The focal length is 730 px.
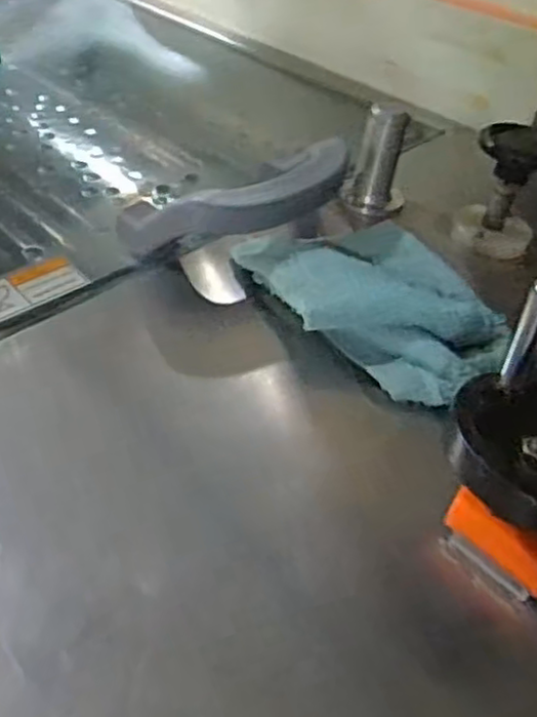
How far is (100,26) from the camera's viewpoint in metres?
1.198

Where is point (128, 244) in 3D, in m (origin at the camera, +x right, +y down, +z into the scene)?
(-0.129, -0.106, 0.661)

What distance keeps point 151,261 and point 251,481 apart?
26.8 cm

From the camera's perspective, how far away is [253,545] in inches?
17.70

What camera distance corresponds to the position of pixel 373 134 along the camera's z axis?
74.0cm

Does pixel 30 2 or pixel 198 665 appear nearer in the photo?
pixel 198 665

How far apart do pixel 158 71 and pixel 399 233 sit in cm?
51.5

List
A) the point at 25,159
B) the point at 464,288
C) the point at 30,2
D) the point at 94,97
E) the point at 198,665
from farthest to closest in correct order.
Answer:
1. the point at 30,2
2. the point at 94,97
3. the point at 25,159
4. the point at 464,288
5. the point at 198,665

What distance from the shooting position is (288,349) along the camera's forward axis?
62.4 cm

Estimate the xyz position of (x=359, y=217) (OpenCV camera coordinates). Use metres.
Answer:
(0.095, -0.150, 0.780)

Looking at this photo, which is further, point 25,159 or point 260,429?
point 25,159

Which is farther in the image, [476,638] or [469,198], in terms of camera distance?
[469,198]

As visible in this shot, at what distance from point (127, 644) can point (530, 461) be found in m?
0.239

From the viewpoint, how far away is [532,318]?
43.5 centimetres

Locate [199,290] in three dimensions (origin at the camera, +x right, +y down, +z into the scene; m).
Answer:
(-0.063, -0.062, 0.657)

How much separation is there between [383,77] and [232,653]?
922 millimetres

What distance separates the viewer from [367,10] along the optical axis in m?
1.051

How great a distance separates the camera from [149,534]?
44.3 centimetres

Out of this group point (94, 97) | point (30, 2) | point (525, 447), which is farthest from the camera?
point (30, 2)

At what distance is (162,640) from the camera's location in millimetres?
405

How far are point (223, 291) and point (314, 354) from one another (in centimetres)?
10.1

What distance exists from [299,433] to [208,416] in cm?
6.1

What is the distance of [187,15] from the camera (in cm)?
125.1
